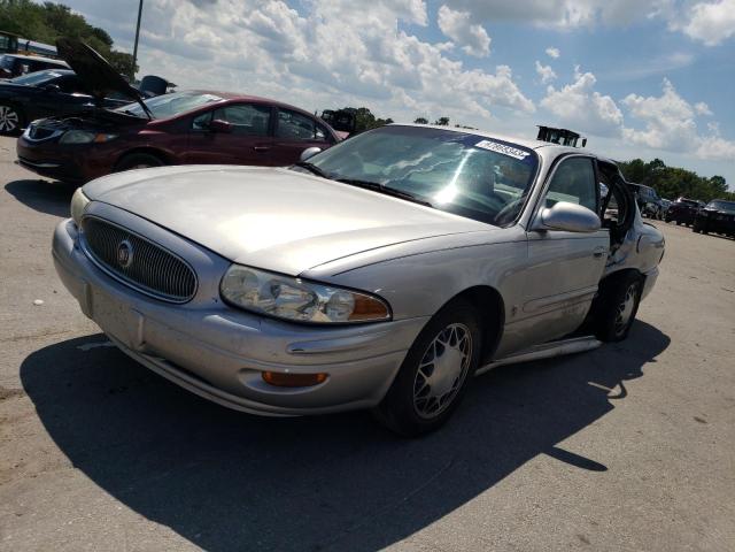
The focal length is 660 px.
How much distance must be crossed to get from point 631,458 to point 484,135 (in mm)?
2070

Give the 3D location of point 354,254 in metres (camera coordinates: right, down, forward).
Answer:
(-0.05, -0.08, 2.63)

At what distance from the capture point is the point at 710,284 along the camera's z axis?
414 inches

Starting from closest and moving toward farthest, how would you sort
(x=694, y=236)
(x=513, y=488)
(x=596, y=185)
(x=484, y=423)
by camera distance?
(x=513, y=488) < (x=484, y=423) < (x=596, y=185) < (x=694, y=236)

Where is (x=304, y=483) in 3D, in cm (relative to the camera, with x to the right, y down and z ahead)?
(-25, 83, 266)

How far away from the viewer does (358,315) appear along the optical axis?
2586mm

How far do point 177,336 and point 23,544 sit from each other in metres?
0.84

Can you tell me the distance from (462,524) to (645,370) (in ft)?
10.1

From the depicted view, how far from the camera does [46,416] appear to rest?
2840 mm

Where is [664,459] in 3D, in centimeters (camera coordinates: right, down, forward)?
(159, 98, 355)

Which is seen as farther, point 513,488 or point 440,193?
point 440,193

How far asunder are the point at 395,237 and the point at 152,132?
18.2ft

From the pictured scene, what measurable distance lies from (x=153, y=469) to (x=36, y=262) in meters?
3.10

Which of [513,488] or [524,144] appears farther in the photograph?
[524,144]

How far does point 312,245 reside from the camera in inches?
104

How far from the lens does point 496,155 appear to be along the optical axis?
154 inches

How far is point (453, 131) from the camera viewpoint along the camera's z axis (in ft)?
13.8

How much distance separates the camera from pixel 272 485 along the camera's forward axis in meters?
2.61

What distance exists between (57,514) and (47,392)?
978 mm

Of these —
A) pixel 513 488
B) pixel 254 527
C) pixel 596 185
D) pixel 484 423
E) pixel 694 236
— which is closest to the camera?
pixel 254 527

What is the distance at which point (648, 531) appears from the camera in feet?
9.18

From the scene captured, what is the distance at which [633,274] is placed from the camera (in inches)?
211

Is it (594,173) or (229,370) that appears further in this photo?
(594,173)
